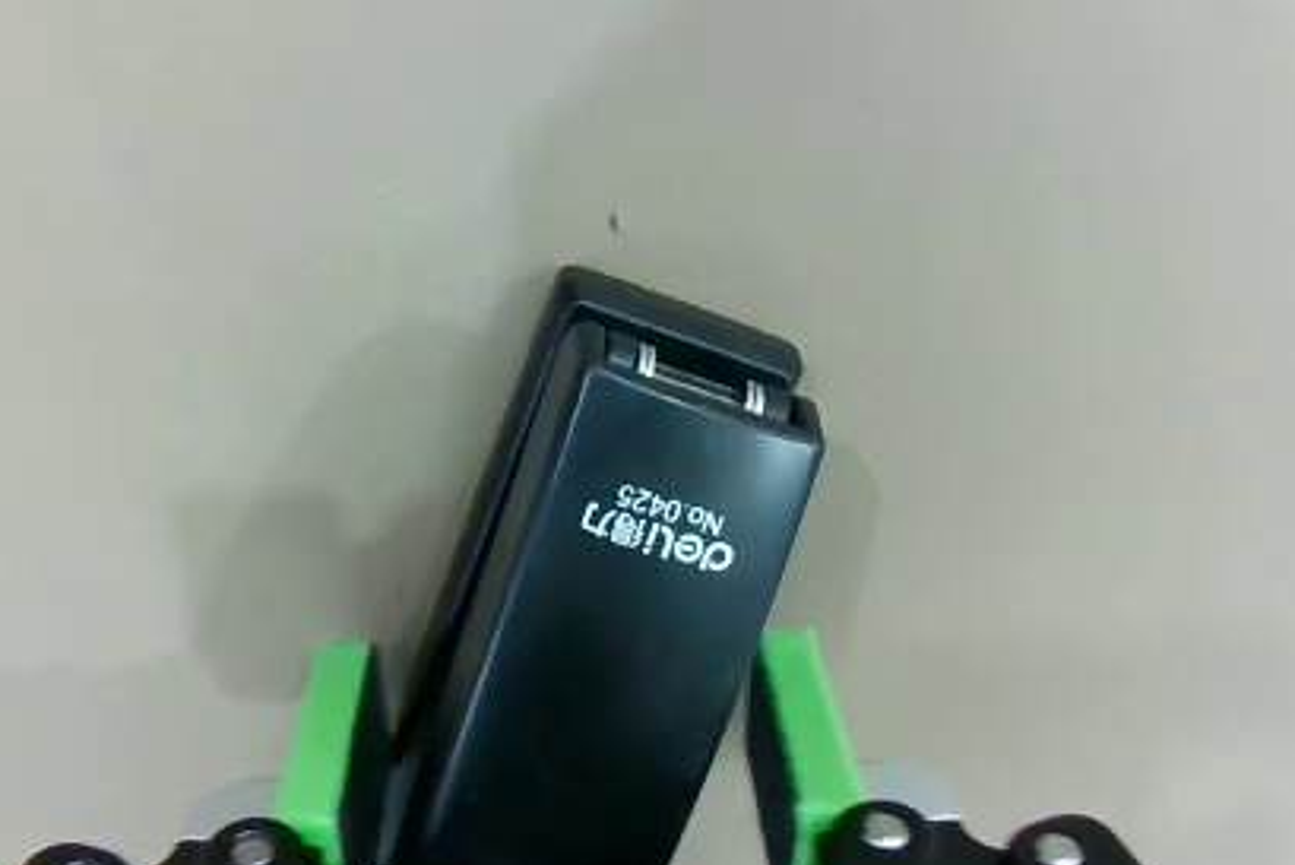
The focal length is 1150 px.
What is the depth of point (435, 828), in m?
0.114
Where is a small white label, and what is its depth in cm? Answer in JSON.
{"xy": [650, 524], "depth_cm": 11.5}
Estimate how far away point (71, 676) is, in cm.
16.5
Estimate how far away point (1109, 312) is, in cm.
14.3
